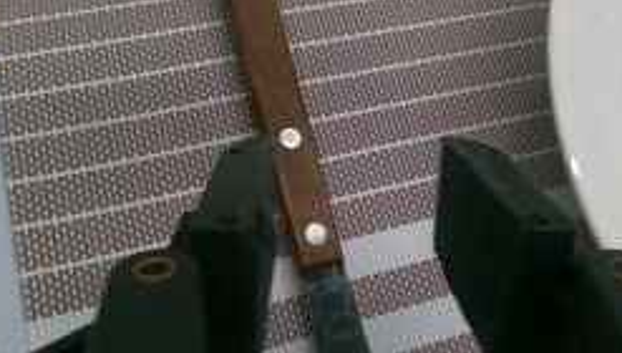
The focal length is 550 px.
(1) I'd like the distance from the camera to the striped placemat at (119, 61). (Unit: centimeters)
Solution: That's 16.5 centimeters.
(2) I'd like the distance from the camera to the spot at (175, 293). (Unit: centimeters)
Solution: That's 6.9 centimeters.
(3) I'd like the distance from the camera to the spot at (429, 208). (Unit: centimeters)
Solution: That's 16.6 centimeters.
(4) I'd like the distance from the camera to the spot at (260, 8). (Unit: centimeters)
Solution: That's 16.7 centimeters.
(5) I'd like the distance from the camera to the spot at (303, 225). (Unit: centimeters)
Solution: That's 15.0 centimeters.
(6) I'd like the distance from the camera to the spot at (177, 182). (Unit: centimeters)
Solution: That's 15.7 centimeters.
